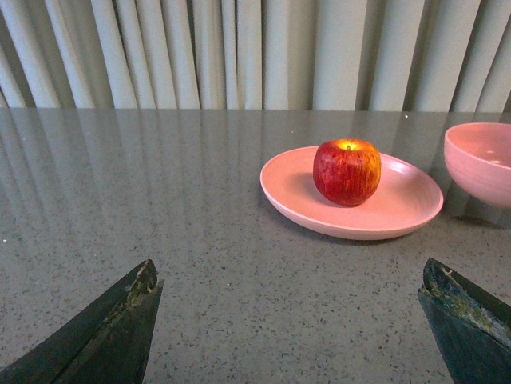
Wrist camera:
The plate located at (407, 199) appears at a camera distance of 355 mm.
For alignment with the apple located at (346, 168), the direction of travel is right.
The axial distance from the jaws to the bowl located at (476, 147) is 292 mm.
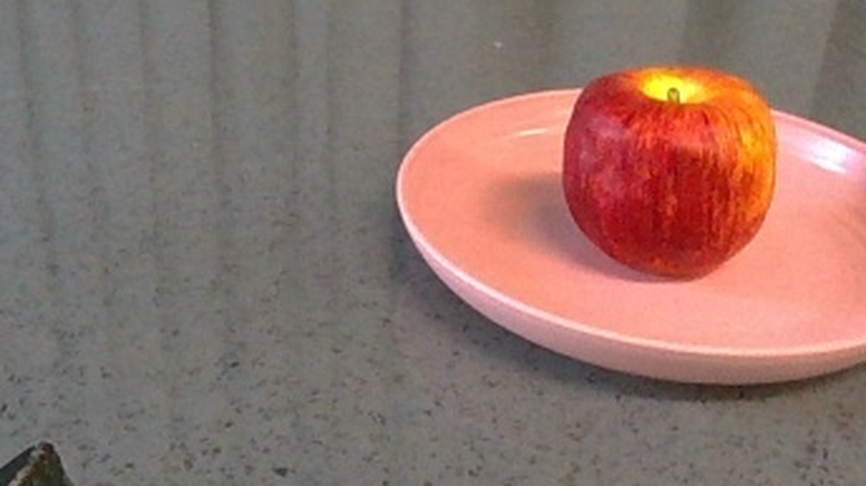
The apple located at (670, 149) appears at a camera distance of 313 mm.
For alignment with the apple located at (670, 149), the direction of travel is right.
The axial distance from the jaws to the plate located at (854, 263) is 226 mm.
